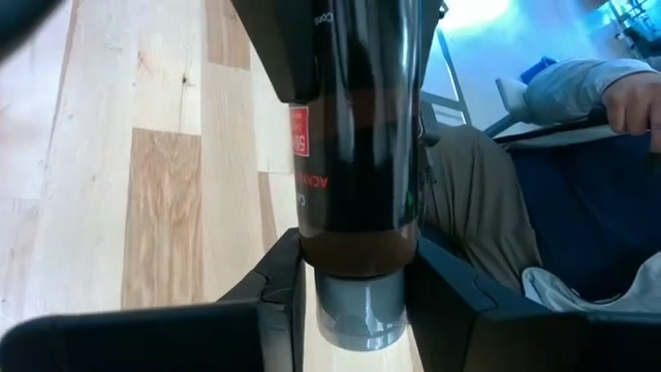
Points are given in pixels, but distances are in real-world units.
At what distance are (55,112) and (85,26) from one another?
0.077 metres

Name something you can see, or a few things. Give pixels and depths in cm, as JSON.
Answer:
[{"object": "dark brown bottle", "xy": [355, 155], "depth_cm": 7.4}]

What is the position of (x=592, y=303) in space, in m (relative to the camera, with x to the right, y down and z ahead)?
(0.501, 0.220, 0.638)

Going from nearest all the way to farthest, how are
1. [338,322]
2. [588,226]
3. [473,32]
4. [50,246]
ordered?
[338,322] → [50,246] → [588,226] → [473,32]

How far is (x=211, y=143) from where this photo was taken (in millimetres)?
260

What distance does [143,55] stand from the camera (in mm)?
258

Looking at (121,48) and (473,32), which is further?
(473,32)

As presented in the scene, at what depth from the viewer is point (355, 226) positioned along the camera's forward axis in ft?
0.255

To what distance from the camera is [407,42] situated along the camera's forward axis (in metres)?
0.073

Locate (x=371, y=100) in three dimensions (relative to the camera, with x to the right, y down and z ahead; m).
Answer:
(0.008, -0.019, 0.072)

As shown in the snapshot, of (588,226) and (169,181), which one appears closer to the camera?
(169,181)

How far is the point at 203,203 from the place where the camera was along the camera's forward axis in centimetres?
24.0

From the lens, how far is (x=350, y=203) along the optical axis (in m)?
0.076

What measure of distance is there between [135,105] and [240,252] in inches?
5.14

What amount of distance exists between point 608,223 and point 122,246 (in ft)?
2.535

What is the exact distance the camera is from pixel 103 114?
0.228 meters

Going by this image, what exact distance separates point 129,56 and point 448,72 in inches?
89.37

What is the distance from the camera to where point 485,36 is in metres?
2.708
